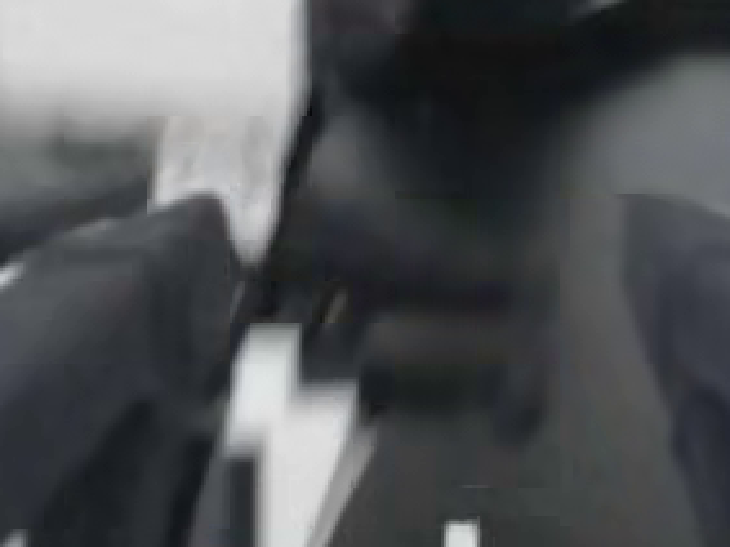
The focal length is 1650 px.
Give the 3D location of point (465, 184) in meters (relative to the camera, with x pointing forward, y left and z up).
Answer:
(0.638, -0.039, 0.035)

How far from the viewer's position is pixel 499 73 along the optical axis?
711 mm

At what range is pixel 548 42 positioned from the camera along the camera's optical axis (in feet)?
2.353

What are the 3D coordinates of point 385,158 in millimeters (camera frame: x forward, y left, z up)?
(653, -8, 46)

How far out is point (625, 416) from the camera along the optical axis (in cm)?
52.5

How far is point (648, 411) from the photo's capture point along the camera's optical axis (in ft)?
1.726

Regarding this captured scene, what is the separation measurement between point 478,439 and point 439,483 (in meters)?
0.023

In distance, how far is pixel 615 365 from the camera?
1.792 ft

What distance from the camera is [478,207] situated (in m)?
0.625

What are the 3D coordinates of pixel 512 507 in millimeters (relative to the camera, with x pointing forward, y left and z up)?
(494, -44, -69)

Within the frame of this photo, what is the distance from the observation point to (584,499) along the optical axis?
19.52 inches

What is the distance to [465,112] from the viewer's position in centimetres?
68.3

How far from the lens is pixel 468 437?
1.701 ft
